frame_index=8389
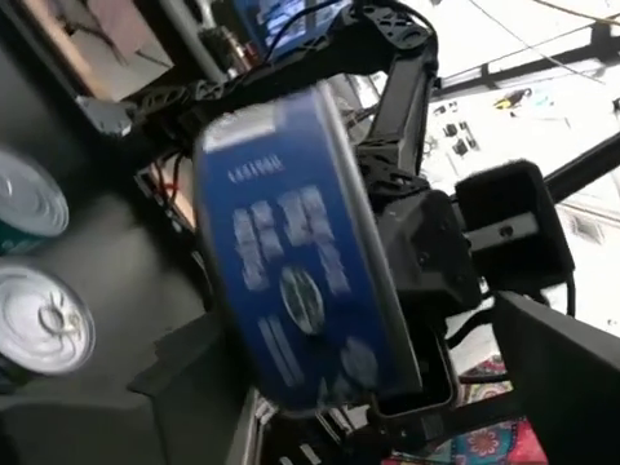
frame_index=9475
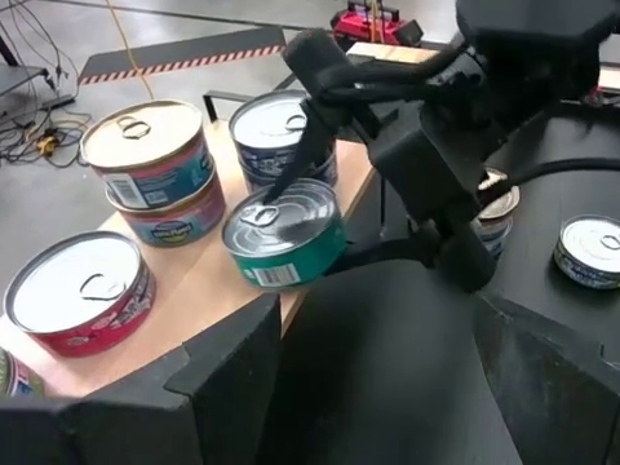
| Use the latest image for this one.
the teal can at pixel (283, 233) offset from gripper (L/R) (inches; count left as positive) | +2.0 |
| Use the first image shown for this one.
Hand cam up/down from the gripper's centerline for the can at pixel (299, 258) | up |
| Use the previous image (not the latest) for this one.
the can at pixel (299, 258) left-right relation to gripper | left |
